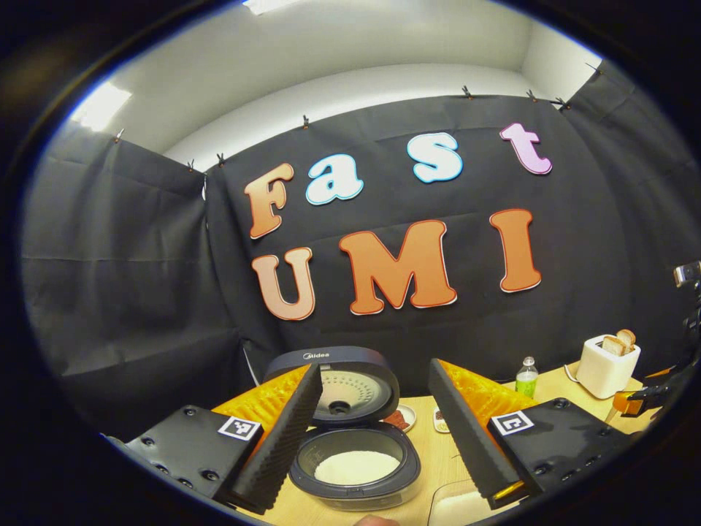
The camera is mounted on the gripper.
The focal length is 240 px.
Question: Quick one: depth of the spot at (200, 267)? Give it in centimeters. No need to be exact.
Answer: 95 cm or so.

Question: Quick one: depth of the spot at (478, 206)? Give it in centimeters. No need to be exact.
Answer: 66 cm or so.

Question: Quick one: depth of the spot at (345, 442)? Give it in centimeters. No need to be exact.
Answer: 34 cm or so.

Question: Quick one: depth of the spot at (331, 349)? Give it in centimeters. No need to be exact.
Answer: 32 cm or so.

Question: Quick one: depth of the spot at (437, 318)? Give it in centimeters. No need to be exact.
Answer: 70 cm or so.

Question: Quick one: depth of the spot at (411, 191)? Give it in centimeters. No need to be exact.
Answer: 75 cm or so.

